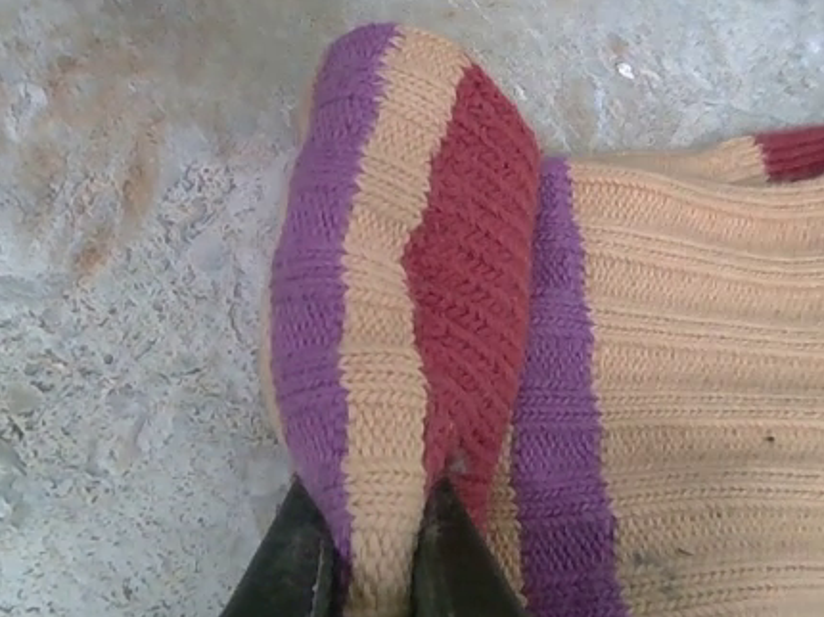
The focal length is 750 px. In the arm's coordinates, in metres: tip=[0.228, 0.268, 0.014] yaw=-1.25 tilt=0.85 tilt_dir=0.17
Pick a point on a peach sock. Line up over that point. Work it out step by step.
Peach sock: pixel (694, 407)
Going straight down, the gripper lands at: (372, 508)
Gap right in the image ≈ 0.047 m
Gap up in the image ≈ 0.014 m
Image right, in the arm's axes = (cos(yaw), sin(yaw)) = (cos(-1.25), sin(-1.25)) = (0.315, -0.949)
Image up, in the arm's axes = (-sin(yaw), cos(yaw)) = (0.949, 0.315)
Move = gap right * image right + gap up * image up = 0.047 * (0.315, -0.949) + 0.014 * (0.949, 0.315) = (0.028, -0.040) m
New position = tip + move = (0.228, 0.268) + (0.028, -0.040) = (0.256, 0.228) m
Distance to move = sqrt(0.028^2 + (-0.040)^2) = 0.049 m
Already lined up (within 0.02 m)? 0.049 >= 0.02, so no
